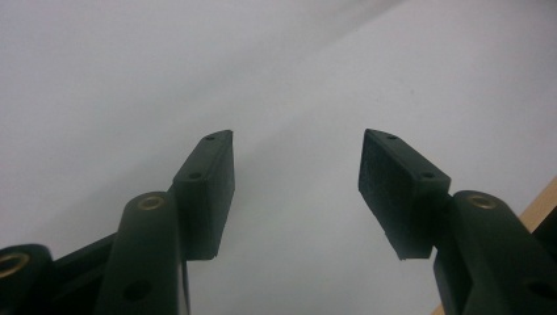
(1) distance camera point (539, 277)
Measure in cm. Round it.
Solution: 5 centimeters
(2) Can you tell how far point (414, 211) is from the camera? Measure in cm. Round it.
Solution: 8 centimeters
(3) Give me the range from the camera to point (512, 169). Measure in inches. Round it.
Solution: 8 inches
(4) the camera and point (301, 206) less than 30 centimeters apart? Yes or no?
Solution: yes
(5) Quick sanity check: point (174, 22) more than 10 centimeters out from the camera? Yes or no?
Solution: yes
